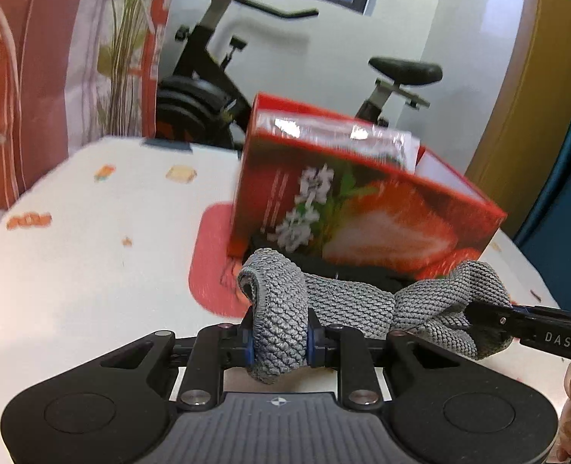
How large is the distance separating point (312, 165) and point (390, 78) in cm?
75.9

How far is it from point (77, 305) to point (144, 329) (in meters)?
0.062

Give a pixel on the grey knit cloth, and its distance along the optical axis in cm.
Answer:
(346,302), 16.3 cm

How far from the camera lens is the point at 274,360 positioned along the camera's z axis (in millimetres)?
101

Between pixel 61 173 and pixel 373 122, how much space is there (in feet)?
2.797

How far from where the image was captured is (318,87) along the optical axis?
1.038 meters

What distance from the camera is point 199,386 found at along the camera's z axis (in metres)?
0.060

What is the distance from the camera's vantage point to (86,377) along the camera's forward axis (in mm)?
53

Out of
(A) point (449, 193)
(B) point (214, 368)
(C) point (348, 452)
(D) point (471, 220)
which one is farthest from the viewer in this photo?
(D) point (471, 220)

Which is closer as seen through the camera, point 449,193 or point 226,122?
point 449,193

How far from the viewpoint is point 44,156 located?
282 mm

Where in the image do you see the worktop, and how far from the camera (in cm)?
(75,264), 20.6 cm

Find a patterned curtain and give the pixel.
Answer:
(37, 84)

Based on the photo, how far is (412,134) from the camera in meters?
1.002

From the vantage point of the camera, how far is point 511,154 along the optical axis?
576mm

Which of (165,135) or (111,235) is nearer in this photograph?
(111,235)

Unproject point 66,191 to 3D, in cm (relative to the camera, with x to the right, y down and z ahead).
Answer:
(-27.7, -5.5, 28.0)

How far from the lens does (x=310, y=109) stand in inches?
15.79

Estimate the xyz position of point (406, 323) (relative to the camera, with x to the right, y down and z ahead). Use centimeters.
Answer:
(8.0, 6.0, 16.9)

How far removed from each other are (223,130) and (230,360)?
32.81 inches
